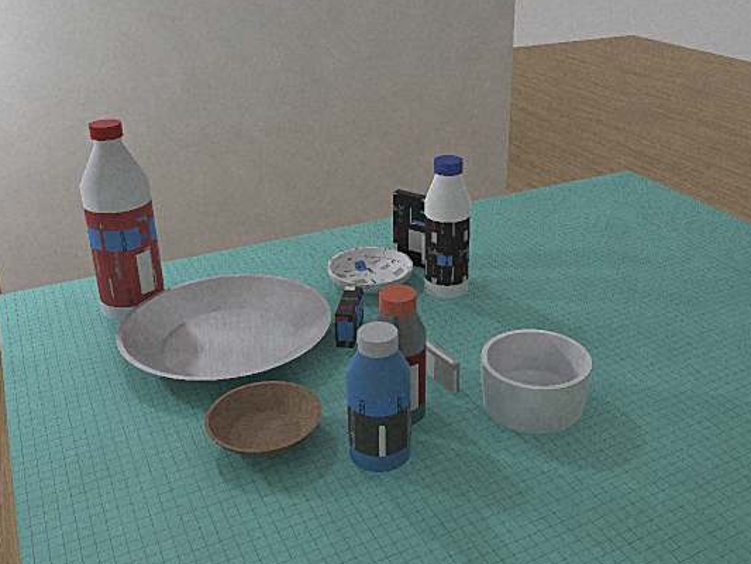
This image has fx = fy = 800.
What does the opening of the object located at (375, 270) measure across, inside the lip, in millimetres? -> 91
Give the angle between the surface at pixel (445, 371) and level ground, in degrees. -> 90
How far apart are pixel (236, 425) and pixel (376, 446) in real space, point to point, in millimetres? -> 130
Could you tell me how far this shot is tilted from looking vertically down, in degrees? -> 63
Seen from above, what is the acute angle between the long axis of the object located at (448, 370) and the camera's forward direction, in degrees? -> 32
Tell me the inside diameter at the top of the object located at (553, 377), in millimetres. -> 84
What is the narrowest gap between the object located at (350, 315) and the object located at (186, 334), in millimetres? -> 5
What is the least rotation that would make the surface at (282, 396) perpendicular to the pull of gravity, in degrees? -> 48
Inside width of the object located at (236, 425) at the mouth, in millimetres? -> 87
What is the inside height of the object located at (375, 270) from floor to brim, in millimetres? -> 18
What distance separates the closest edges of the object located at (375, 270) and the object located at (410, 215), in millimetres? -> 11
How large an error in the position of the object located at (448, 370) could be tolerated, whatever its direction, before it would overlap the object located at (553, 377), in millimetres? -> 19
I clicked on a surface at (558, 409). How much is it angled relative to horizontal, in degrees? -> 86
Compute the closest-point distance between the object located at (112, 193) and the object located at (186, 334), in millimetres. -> 7
